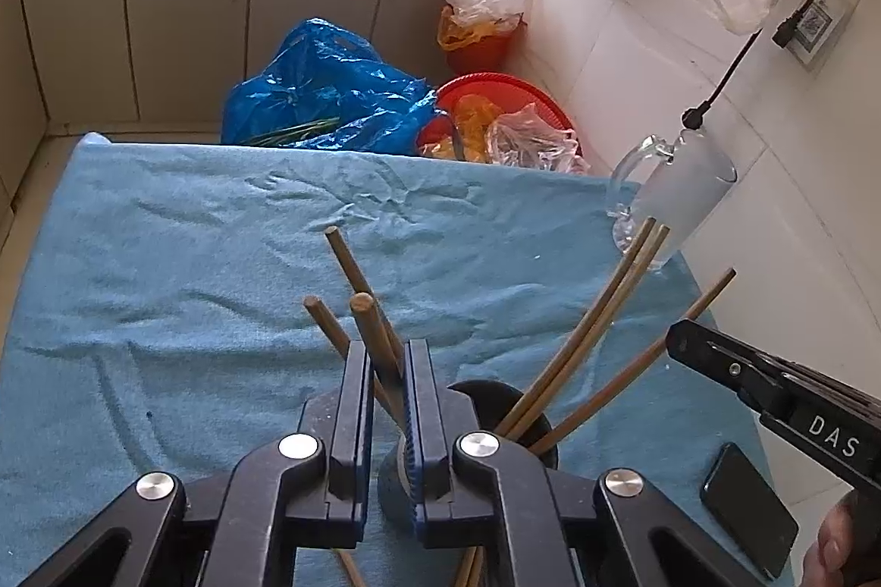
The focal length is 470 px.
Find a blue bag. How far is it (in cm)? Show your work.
Position in the image: (324, 92)
Endpoints: (246, 80), (435, 91)
Span in the image = √((435 − 246)² + (91 − 80)²) = 189 px
Real span ≈ 29.3 cm
Depth = focal length × real span ÷ span in the image = 470 × 29.3 ÷ 189 = 72.9 cm
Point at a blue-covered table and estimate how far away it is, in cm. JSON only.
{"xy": [165, 297], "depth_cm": 32.9}
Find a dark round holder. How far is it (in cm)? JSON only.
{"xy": [487, 393], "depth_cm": 24.0}
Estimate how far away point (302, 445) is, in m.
0.079
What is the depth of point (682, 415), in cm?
35.9
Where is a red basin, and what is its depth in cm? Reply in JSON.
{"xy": [506, 100], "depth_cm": 88.6}
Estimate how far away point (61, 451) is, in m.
0.231
